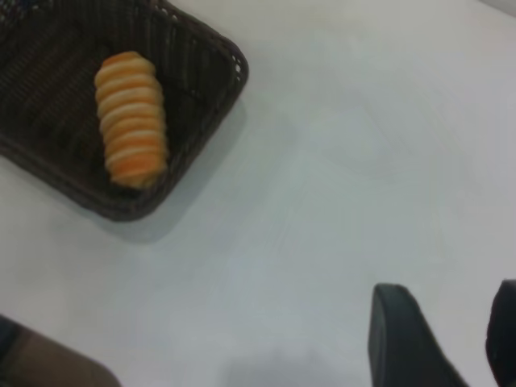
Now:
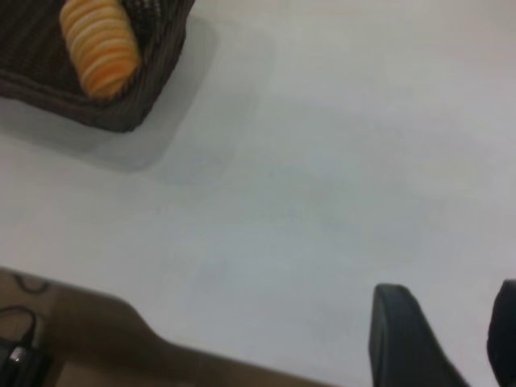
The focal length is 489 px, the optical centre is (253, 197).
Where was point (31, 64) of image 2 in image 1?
[60, 113]
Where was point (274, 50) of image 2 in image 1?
[295, 143]
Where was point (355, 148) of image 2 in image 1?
[351, 263]
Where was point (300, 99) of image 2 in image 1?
[309, 201]
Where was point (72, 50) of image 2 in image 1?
[103, 126]
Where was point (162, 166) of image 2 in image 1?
[168, 246]
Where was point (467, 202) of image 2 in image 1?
[440, 338]
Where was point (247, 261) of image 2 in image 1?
[228, 359]
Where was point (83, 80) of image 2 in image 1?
[108, 163]
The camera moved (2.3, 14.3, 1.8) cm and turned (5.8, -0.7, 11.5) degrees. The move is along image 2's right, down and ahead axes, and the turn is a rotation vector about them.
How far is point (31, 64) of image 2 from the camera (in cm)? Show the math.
In image 1: (60, 113)
Lens distortion: small
Corrected for the turn = (60, 113) rotated by (-5.8, 0.7, -11.5) degrees = (61, 202)
Disparity in y = 202 − 64 = 138 px
Pixels from centre = 202 − 197 = 5 px
Depth = (focal length × move down − pixels from centre × move ahead) ÷ disparity = (489 × 14.3 − 5 × 1.8) ÷ 138 = (6992.7 − 9) ÷ 138 = 6983.7 ÷ 138 = 50.6 cm
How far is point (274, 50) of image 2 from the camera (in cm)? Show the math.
In image 1: (295, 143)
Lens distortion: small
Corrected for the turn = (295, 143) rotated by (-5.8, 0.7, -11.5) degrees = (294, 185)
Disparity in y = 185 − 50 = 135 px
Pixels from centre = 185 − 197 = -12 px
Depth = (focal length × move down − pixels from centre × move ahead) ÷ disparity = (489 × 14.3 − (-12) × 1.8) ÷ 135 = (6992.7 − (-21.6)) ÷ 135 = 7014.3 ÷ 135 = 52.0 cm
